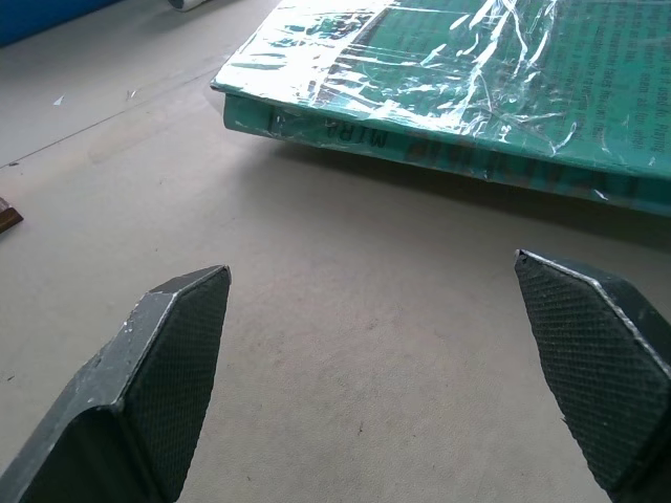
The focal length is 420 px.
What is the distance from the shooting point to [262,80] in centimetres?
19.6

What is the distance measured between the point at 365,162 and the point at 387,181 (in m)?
0.018

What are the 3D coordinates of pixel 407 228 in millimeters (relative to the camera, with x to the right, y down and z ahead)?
(29, -10, 170)

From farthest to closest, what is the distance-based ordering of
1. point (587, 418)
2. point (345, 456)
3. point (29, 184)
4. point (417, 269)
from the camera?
point (29, 184)
point (417, 269)
point (345, 456)
point (587, 418)

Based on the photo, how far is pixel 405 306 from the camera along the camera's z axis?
0.147 m

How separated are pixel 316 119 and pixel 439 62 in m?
0.062

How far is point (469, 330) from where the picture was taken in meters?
0.139

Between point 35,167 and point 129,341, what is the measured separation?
21.4 cm

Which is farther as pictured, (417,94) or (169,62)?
(169,62)

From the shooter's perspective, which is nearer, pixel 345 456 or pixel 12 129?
pixel 345 456

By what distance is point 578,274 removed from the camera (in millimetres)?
76

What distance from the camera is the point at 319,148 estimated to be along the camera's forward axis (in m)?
0.211

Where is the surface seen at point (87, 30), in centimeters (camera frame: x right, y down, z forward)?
(-21.2, -19.0, 34.8)

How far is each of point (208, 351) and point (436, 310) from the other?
8.7 centimetres

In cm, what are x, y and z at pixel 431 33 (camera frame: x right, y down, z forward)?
(4.6, -10.6, 19.8)

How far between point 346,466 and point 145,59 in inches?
12.25

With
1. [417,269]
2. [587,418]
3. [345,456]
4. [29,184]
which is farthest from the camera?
[29,184]

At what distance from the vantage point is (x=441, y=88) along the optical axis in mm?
177

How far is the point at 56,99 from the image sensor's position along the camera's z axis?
273 mm

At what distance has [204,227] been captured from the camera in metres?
0.182

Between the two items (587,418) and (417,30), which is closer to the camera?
(587,418)

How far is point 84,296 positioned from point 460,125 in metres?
0.164

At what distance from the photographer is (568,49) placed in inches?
6.92
